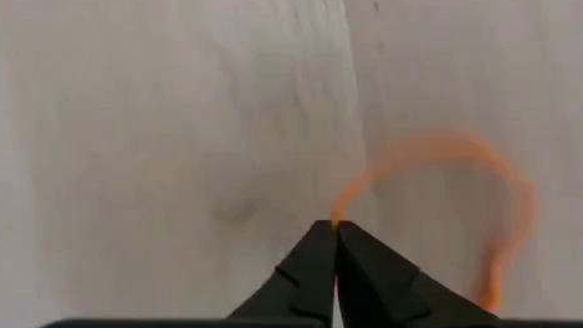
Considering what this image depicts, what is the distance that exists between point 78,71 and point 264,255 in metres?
0.07

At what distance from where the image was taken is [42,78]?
0.355 ft

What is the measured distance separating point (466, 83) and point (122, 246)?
108 mm

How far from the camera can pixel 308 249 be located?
8.5cm

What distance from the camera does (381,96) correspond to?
113 millimetres

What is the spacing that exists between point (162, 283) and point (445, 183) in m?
0.09

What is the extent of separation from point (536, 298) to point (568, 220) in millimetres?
26

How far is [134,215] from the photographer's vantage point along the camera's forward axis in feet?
0.38

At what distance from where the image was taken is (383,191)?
4.57 inches

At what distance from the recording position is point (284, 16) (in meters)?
0.11

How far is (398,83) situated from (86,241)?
3.89 inches

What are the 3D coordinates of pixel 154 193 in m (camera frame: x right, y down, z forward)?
(-0.038, 0.008, 0.114)

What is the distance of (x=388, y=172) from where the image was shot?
0.12m

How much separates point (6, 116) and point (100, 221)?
0.123ft

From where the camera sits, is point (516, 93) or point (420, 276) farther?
point (516, 93)

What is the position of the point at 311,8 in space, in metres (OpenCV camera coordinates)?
(0.005, -0.042, 0.109)

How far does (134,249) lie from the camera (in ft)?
0.38

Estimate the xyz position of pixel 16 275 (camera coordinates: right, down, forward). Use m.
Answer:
(-0.079, 0.032, 0.115)

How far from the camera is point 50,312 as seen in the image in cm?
11.7

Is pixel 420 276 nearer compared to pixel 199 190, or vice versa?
pixel 420 276
